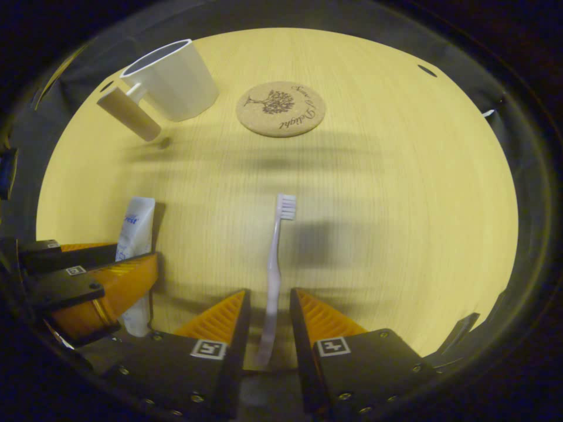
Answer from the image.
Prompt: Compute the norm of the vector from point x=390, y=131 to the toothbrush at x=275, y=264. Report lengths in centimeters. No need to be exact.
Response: ~19 centimeters.

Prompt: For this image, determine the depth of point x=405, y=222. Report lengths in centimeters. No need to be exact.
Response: ~15 centimeters.

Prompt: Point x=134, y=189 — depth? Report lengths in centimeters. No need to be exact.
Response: ~16 centimeters.

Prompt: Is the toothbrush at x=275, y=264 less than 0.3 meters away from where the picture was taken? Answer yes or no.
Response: Yes.

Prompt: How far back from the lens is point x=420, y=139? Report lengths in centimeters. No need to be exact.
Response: ~16 centimeters.

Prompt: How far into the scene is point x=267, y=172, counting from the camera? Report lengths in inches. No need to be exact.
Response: ~6 inches.

